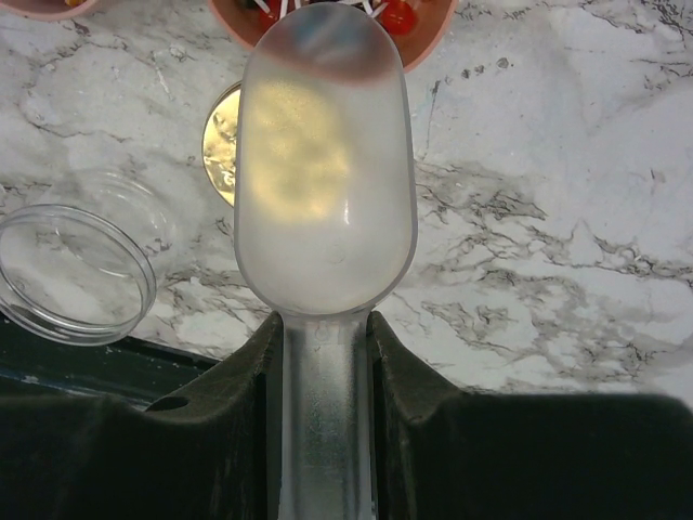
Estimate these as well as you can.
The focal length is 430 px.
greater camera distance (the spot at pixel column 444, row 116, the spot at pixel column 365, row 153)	spot at pixel column 444, row 116
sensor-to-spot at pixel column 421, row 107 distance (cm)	22.9
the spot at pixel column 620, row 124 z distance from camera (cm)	23.5
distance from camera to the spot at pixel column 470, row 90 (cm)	22.4
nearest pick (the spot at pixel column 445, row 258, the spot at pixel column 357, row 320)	spot at pixel column 357, row 320
